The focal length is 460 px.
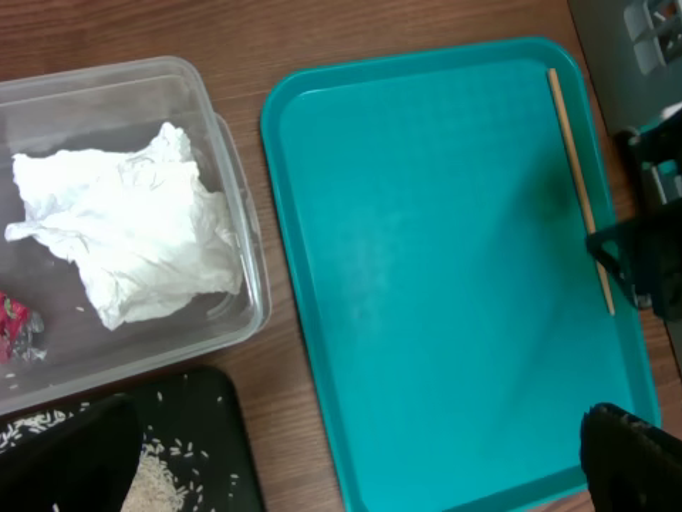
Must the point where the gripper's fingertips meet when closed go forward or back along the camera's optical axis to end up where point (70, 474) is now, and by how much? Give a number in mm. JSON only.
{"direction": "back", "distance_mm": 20}

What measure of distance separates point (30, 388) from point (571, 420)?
1.491 feet

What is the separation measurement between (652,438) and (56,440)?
0.314 ft

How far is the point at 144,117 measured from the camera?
355 mm

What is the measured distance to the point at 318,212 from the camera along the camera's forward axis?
40.1 cm

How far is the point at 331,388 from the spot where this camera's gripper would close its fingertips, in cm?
30.6

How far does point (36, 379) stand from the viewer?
361mm

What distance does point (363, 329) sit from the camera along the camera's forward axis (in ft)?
1.309

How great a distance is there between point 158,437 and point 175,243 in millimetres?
156

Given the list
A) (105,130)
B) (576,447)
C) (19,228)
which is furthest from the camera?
(576,447)

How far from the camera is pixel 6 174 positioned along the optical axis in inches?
14.56

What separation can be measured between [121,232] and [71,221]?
35 mm

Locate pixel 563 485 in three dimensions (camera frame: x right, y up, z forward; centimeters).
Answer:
(20.1, -20.8, 40.4)

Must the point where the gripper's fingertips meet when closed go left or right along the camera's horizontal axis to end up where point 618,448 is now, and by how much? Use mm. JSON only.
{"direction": "right", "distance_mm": 47}

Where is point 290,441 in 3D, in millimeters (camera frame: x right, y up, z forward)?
(-42, -156, 389)

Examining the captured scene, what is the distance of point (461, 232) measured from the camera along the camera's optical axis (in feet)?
1.361

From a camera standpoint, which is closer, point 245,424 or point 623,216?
point 245,424

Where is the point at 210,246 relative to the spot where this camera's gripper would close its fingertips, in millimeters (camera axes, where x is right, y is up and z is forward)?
(-101, 41, 259)

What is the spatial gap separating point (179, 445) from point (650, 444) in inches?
14.59

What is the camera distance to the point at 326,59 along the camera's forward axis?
16.23 inches

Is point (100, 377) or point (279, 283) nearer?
point (100, 377)

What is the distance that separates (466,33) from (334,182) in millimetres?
195

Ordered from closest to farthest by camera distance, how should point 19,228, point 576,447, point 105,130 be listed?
point 19,228 < point 105,130 < point 576,447

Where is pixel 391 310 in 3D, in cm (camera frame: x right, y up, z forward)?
(4.5, -4.8, 40.3)

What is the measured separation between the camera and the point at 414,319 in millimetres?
405

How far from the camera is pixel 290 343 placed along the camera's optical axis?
39.3 centimetres

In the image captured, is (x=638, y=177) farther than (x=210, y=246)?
Yes
